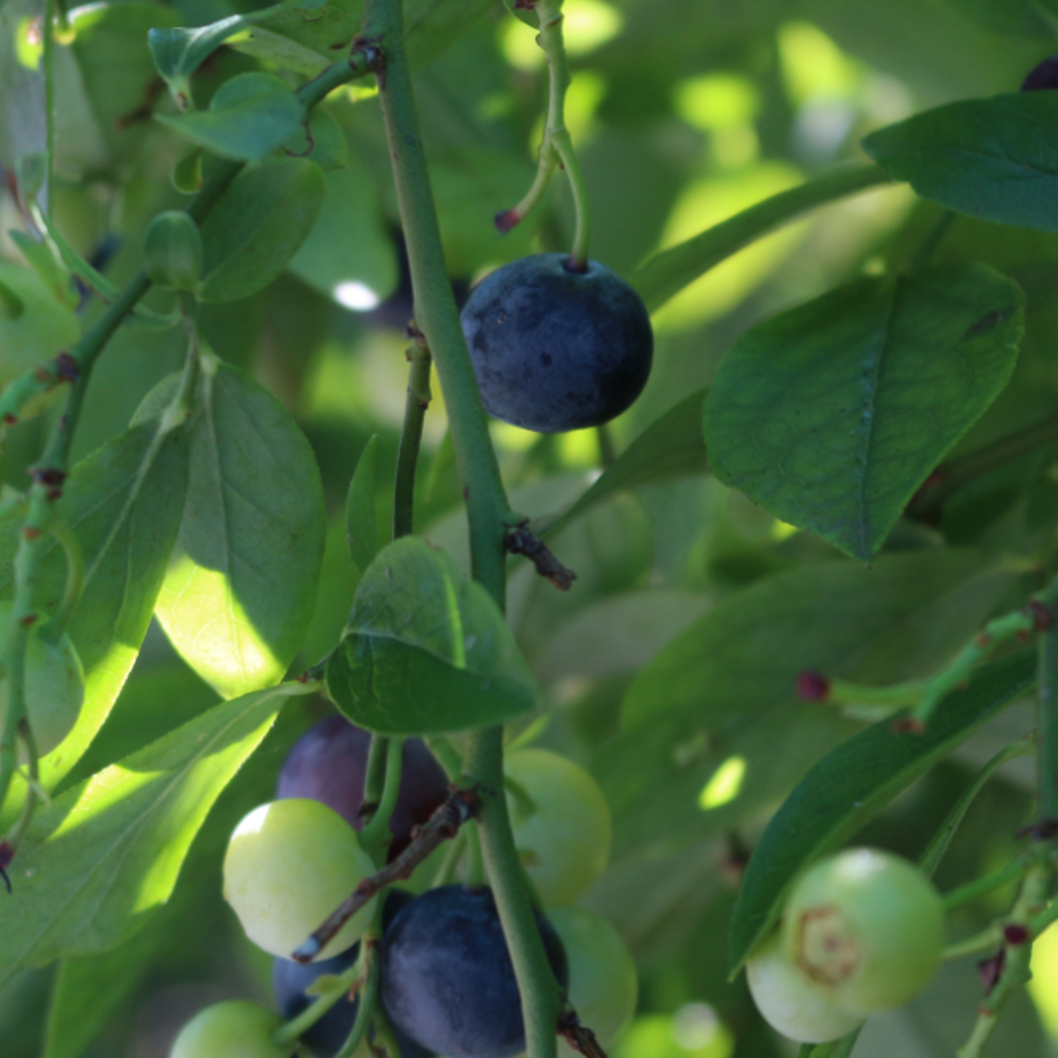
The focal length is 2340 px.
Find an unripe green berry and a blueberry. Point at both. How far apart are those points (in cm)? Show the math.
Unripe green berry: pixel (293, 875), depth ≈ 17.3 cm
Blueberry: pixel (556, 344), depth ≈ 18.2 cm
Gap in the image plane ≈ 4.5 cm
Depth gap = 18.2 − 17.3 = 0.9 cm
Total distance = √(gap in the image plane² + depth gap²) = √(4.5² + 0.9²) = 4.6 cm
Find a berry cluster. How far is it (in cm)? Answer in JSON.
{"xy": [391, 964], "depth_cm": 17.8}
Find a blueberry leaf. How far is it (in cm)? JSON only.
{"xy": [861, 397], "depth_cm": 18.3}
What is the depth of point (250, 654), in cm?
18.0
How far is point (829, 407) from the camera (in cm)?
18.2
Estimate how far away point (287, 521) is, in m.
0.178
